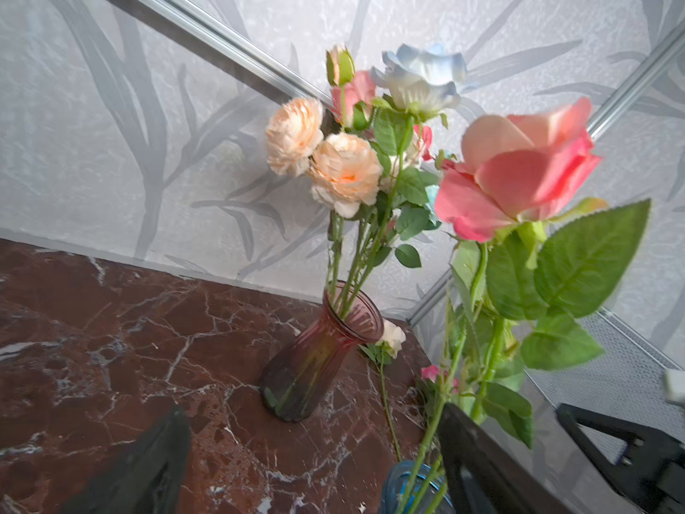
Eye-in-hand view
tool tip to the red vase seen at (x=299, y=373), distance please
~35.5 cm
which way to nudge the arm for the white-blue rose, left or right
Right
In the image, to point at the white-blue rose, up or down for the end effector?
Up
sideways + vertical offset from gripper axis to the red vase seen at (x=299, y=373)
2.1 cm to the left / 25.3 cm down
